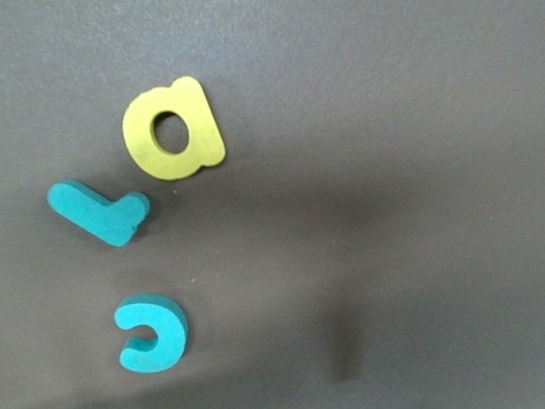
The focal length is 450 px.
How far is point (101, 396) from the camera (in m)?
0.15
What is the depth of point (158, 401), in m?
0.16
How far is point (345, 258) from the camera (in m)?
0.14
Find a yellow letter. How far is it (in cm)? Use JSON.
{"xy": [184, 100], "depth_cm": 12.1}
